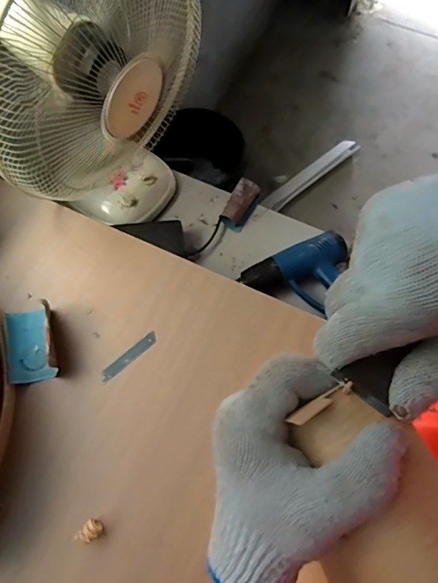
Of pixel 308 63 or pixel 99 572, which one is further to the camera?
pixel 308 63

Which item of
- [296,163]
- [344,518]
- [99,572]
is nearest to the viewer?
[344,518]

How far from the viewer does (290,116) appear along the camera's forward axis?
6.259 ft

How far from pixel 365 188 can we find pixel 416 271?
1.672 meters

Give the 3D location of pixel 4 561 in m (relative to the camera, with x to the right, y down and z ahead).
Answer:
(-0.284, 0.359, 0.562)

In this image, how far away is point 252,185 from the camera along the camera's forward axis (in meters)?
0.963

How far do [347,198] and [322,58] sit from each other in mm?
771

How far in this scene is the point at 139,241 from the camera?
0.716m

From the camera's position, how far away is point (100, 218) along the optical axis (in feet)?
3.087

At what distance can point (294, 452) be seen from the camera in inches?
9.13

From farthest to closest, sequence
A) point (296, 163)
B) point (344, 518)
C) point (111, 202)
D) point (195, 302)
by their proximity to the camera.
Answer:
point (296, 163), point (111, 202), point (195, 302), point (344, 518)

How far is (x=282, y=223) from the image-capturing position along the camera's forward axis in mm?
960

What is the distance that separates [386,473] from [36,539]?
1.817 ft

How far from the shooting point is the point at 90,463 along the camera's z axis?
1.977 feet

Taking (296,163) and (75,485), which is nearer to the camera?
(75,485)

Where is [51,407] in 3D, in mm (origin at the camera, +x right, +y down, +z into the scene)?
(-245, 170, 621)

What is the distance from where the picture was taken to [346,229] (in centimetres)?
165.1

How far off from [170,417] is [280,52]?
1820 mm

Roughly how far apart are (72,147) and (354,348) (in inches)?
25.37

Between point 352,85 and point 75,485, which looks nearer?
point 75,485

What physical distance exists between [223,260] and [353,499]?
74.9cm

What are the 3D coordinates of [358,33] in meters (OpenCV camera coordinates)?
(0.692, -1.276, 2.095)

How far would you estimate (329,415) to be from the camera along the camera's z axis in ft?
0.750
